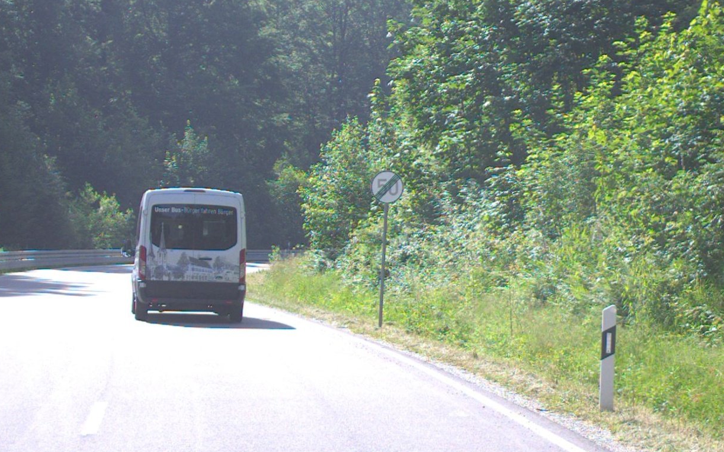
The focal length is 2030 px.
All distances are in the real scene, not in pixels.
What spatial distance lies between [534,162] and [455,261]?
15.1ft

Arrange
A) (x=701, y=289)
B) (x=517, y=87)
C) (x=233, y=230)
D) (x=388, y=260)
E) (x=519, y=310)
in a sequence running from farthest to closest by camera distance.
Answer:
(x=388, y=260) > (x=517, y=87) > (x=233, y=230) > (x=519, y=310) > (x=701, y=289)

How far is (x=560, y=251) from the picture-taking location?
36.4 metres

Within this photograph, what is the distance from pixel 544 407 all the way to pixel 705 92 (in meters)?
14.7

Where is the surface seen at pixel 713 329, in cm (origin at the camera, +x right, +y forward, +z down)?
(428, 2475, 126)

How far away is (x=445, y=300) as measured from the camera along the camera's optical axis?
40.1 meters

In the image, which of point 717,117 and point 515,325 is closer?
point 717,117

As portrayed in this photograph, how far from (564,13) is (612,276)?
19.8 metres

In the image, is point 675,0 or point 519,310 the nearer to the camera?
point 519,310

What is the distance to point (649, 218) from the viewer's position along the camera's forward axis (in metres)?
29.5

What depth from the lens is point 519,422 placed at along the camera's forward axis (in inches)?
675

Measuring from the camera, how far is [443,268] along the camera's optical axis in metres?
46.0

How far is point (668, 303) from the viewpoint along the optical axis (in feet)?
84.6

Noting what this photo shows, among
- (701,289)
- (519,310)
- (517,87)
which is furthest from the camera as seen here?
(517,87)

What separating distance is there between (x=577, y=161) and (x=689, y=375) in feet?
64.3

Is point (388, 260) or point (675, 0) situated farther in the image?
point (388, 260)

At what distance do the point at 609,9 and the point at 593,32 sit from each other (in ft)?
22.6

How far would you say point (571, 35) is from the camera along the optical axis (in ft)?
161

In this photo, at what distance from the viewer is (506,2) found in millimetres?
48175

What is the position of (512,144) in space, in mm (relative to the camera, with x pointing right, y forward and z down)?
(3612, 48631, -1946)

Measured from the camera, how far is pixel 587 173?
36757 mm

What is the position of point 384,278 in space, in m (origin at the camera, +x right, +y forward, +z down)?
(0.57, 50.06, 1.30)

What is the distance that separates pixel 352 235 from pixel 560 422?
49660 mm
